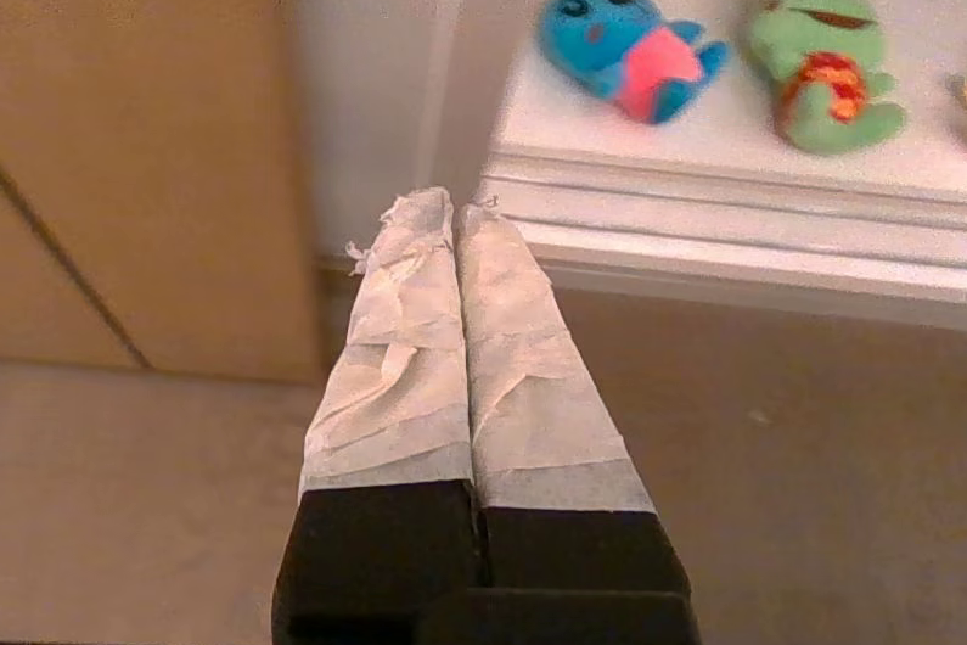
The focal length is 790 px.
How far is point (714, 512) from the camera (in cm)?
71.7
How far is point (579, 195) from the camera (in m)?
0.778
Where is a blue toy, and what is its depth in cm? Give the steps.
Location: (616, 45)
Edges: (598, 96), (653, 4)
Span in the image = sqrt((653 - 598)^2 + (96 - 4)^2) = 107 px
Real span: about 10.4 cm
Distance = focal length * real span / span in the image = 790 * 10.4 / 107 = 76.8 cm
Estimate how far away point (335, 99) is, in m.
0.530
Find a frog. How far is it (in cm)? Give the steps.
Location: (815, 33)
Edges: (768, 74), (883, 41)
Span in the image = sqrt((883 - 768)^2 + (74 - 41)^2) = 120 px
Real span: about 11.4 cm
Distance = focal length * real span / span in the image = 790 * 11.4 / 120 = 75.0 cm
